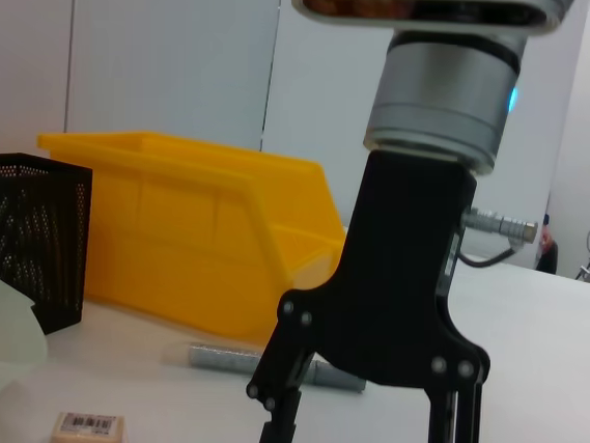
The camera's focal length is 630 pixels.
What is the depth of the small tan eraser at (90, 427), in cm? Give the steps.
Actual span ≈ 3.3 cm
Opposite edges: (54, 427), (124, 427)
Apparent span = 124 − 54 = 70 px
Depth = focal length × actual span / apparent span = 630 × 3.3 / 70 = 29.7 cm
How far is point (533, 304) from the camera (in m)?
0.631
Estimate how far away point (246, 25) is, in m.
0.848
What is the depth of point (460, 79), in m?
0.194
